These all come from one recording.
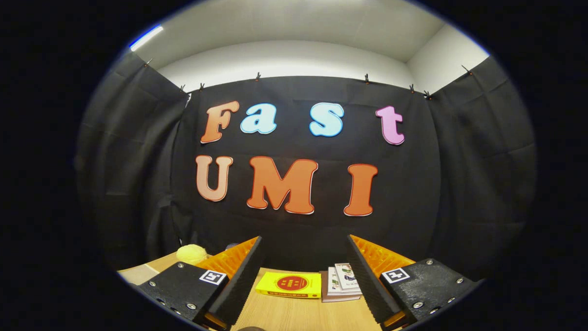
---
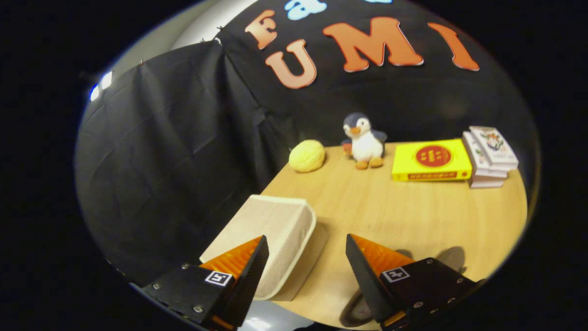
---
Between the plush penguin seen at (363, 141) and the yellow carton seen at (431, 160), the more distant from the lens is the plush penguin.
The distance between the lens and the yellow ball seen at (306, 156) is 71 cm.
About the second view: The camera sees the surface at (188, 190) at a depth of 79 cm.
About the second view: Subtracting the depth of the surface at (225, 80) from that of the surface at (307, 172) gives -22 cm.
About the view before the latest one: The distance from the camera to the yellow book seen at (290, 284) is 47 cm.
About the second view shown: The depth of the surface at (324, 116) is 93 cm.
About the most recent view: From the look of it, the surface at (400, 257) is 8 cm from the camera.
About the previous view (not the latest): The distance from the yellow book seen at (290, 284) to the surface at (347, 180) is 65 cm.
